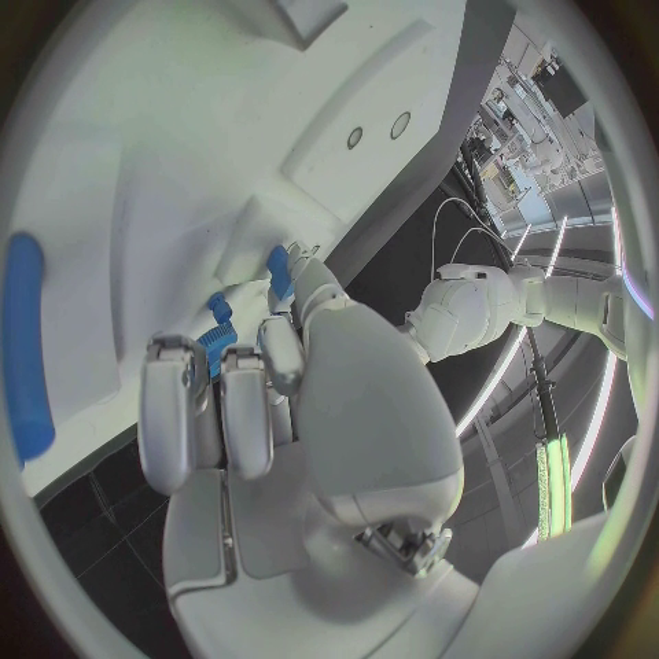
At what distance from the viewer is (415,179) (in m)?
0.25

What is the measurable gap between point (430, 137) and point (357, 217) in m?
0.13

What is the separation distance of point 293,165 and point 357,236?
221 mm

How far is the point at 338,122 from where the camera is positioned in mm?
72

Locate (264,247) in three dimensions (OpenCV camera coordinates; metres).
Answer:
(-0.040, -0.044, 0.117)

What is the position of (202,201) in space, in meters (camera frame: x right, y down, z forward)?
(-0.052, -0.044, 0.063)

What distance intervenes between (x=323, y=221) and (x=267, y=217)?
0.229 feet

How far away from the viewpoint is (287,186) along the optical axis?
0.10 meters

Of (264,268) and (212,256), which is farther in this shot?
(264,268)

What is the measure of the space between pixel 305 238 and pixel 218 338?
0.10m

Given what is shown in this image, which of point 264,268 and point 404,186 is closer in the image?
point 264,268

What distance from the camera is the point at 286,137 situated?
0.07 m

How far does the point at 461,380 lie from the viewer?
1.01m

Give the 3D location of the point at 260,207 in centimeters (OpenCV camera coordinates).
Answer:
(-3.4, -5.3, 8.9)

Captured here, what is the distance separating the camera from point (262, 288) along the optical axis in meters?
0.18

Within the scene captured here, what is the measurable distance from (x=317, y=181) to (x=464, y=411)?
4.836 ft

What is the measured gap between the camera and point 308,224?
0.458 ft

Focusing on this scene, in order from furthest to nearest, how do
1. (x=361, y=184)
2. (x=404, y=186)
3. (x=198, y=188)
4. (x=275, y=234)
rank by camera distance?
(x=404, y=186), (x=361, y=184), (x=275, y=234), (x=198, y=188)

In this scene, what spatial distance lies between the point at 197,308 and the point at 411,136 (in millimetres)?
223

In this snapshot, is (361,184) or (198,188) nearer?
(198,188)

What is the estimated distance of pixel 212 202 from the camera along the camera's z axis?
0.07 m

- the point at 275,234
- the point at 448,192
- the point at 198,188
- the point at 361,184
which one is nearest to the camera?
the point at 198,188

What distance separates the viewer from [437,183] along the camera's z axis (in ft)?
1.42
